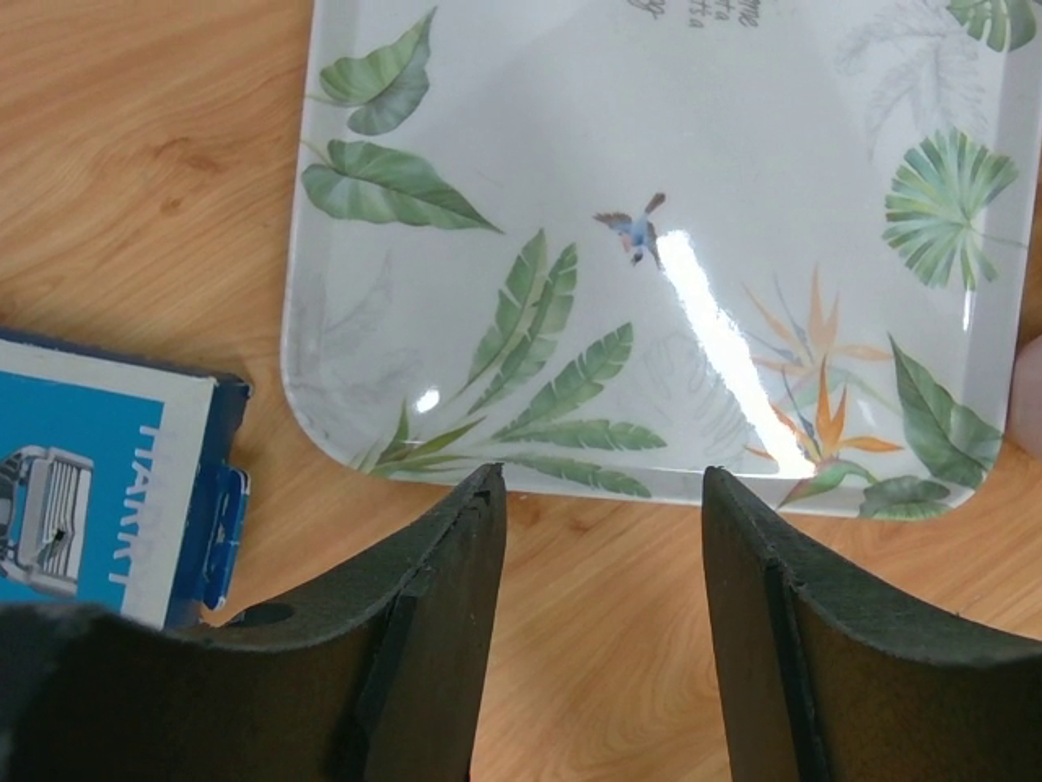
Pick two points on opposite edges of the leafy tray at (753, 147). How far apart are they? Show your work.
Actual size ≈ 30.9 cm
Edges: (293, 207), (1024, 264)
Size in pixels = √((1024 − 293)² + (264 − 207)²) = 733 px
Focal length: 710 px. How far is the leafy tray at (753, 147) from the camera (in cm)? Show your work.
Distance from the camera = focal length × actual size / size in pixels = 710 × 30.9 / 733 = 29.9 cm
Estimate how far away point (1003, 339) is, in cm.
31.7
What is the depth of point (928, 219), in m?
0.318
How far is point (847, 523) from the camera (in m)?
0.324
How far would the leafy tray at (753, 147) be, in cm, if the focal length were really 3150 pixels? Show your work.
Distance from the camera = focal length × actual size / size in pixels = 3150 × 30.9 / 733 = 132.8 cm
